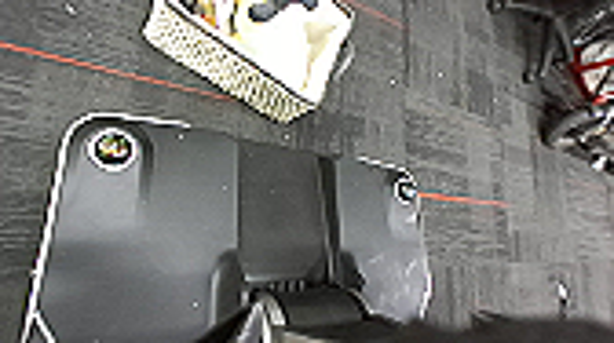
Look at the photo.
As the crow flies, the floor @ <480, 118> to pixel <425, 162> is 0.452 metres.
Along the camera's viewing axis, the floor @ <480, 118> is 1.415 metres out.
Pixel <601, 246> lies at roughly 1.931 metres from the camera.
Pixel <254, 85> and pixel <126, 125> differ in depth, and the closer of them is pixel <126, 125>.
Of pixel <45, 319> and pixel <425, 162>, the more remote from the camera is pixel <425, 162>.
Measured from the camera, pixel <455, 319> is 1.145 metres away.
